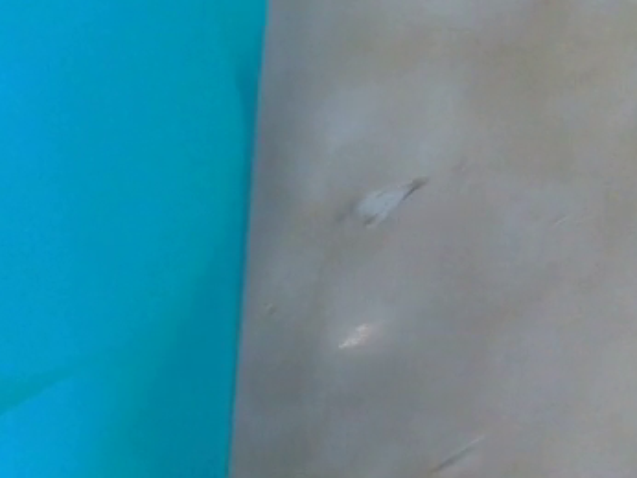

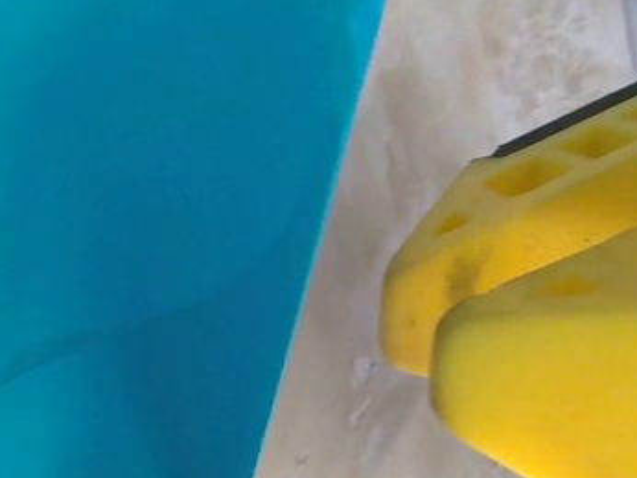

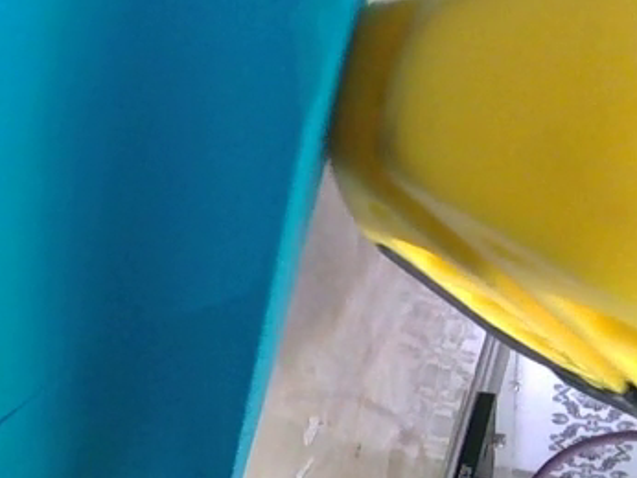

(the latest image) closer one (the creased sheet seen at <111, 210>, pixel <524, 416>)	creased sheet seen at <111, 210>
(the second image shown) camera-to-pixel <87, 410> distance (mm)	90
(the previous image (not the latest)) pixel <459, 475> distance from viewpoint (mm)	214
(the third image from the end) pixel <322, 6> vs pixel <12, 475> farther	pixel <322, 6>
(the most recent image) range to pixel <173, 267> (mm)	76
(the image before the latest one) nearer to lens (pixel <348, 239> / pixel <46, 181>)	pixel <46, 181>
